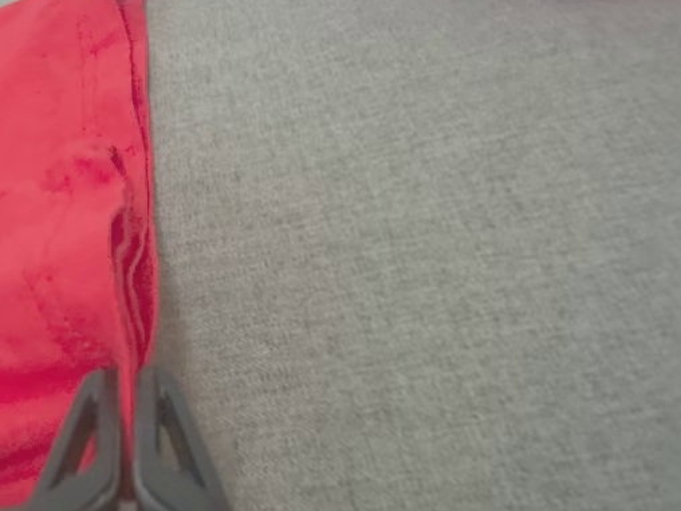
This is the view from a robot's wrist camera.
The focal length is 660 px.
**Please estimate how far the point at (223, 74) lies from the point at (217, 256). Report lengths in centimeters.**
7.9 centimeters

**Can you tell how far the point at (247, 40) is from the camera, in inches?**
8.9 inches

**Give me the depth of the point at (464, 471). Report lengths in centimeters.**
12.2 centimeters

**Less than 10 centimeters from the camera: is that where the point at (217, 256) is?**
nope

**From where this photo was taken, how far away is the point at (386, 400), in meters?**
0.132 meters

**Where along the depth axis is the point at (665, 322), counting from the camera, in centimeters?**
14.3 centimeters

